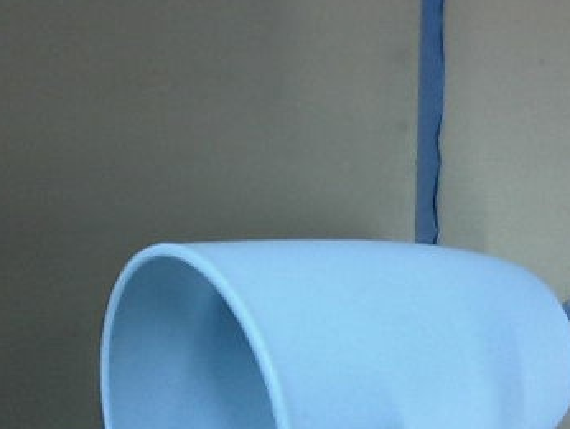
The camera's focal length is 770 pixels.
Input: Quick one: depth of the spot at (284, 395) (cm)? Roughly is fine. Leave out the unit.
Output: 13
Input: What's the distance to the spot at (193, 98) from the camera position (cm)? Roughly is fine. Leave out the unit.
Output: 19
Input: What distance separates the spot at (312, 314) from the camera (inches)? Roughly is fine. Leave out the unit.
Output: 6
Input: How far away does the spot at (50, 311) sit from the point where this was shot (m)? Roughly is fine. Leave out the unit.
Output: 0.18
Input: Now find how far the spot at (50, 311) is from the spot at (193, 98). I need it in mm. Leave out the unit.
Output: 62
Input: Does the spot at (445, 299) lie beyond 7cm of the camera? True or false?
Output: True.
